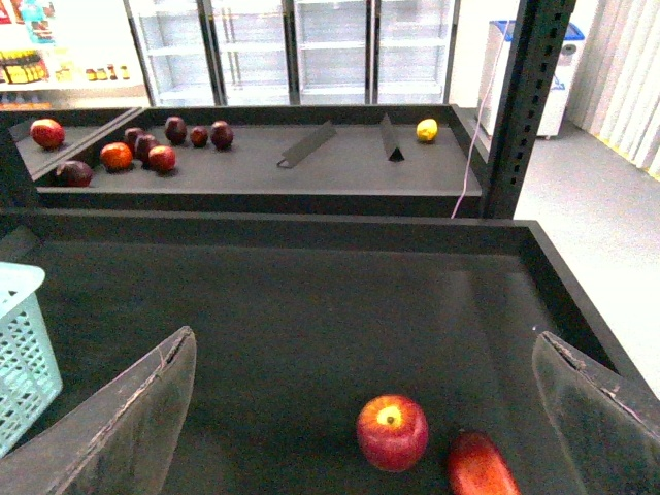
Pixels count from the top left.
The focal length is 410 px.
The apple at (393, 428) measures 8.0 cm across.
